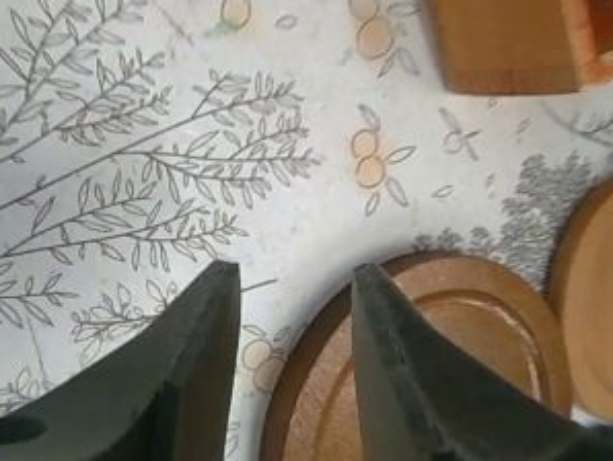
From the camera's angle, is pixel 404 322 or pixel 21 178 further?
pixel 21 178

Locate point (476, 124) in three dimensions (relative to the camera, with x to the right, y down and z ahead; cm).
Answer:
(5.1, -3.2, 23.9)

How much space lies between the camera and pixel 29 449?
40 millimetres

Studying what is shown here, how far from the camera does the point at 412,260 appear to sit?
0.737ft

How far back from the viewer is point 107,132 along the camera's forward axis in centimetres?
18.0

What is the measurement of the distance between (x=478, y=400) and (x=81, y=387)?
0.140 feet

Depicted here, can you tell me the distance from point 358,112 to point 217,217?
50mm

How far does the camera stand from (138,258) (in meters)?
0.19

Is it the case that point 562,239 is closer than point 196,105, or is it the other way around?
point 196,105

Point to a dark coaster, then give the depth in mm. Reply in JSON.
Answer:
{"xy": [502, 320], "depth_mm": 242}

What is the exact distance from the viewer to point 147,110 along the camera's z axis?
0.18 m

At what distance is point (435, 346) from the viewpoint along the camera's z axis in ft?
0.34

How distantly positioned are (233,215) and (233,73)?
0.115ft

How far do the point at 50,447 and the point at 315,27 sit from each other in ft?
0.51

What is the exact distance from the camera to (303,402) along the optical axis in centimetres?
20.6

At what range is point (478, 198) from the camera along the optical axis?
24.4cm

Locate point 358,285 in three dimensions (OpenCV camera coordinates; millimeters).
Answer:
(9, 9, 132)
